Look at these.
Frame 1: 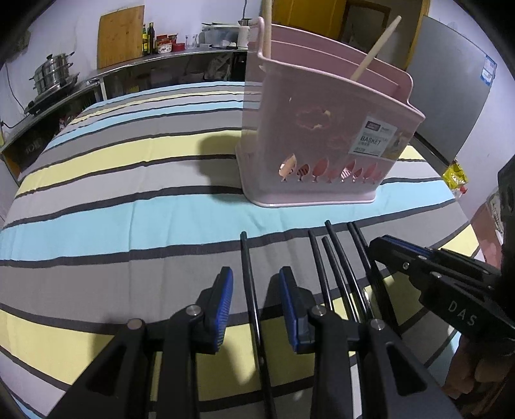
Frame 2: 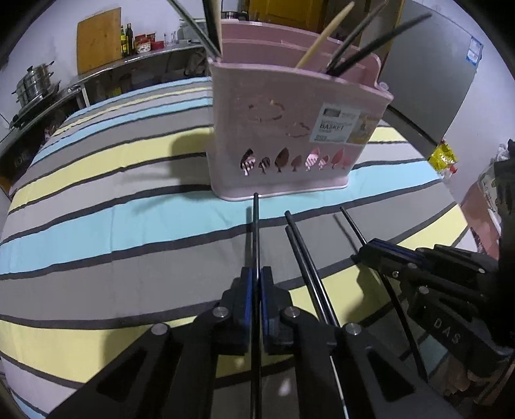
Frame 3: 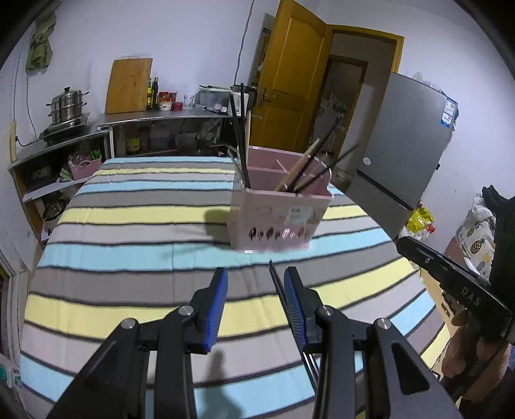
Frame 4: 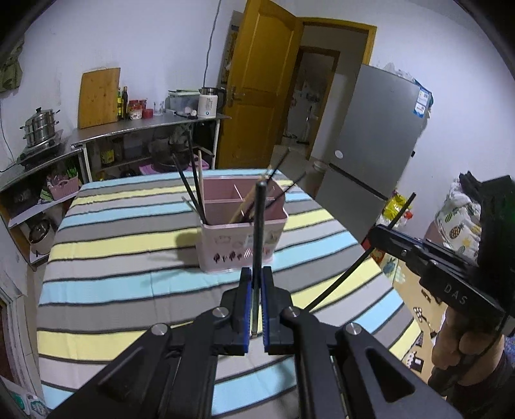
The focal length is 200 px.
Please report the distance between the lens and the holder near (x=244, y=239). around 0.318m
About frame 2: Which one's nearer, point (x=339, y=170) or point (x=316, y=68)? point (x=316, y=68)
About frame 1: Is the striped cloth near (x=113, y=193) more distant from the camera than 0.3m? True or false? false
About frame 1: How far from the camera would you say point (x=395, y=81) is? around 0.119m
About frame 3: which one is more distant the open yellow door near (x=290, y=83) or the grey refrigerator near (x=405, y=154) the open yellow door
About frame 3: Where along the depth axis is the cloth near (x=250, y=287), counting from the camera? around 0.261m
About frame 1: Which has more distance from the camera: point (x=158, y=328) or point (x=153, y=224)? point (x=153, y=224)
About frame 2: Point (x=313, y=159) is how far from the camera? around 0.155m
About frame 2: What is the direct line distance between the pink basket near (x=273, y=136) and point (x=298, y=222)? around 0.073m
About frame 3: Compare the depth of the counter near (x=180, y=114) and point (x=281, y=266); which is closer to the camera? point (x=281, y=266)
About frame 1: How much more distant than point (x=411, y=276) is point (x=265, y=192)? around 0.053m
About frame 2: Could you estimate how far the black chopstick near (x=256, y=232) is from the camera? around 0.142m
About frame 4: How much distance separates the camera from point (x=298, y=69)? around 2.690m
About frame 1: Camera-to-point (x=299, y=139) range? around 0.118m
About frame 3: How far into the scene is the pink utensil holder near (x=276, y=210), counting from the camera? around 0.276m
